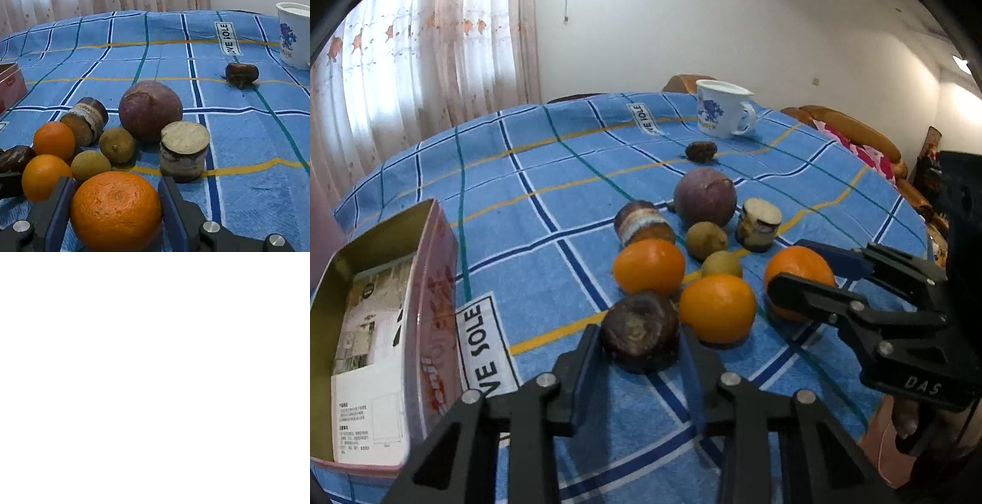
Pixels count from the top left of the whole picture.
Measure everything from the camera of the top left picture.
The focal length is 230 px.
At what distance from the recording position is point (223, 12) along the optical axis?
1.397 feet

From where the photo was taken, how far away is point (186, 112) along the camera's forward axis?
0.224m

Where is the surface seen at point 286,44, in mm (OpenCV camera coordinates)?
(225, -130, 320)

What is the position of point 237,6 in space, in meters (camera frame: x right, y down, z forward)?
(0.952, -1.273, 2.153)

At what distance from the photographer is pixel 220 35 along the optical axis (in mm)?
399

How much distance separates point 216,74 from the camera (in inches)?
11.75

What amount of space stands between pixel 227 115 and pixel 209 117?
0.76 inches

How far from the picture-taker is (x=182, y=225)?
0.081m

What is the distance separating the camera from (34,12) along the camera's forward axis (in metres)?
1.008

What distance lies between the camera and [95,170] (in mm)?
142

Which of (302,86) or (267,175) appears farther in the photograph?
(302,86)

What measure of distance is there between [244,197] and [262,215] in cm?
1.8

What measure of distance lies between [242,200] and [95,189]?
9.1 cm

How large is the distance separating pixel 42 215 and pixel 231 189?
114 millimetres

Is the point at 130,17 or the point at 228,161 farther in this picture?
the point at 130,17

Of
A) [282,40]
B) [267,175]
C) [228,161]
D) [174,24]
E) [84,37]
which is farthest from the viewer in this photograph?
[84,37]

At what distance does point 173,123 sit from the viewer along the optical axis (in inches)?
6.43
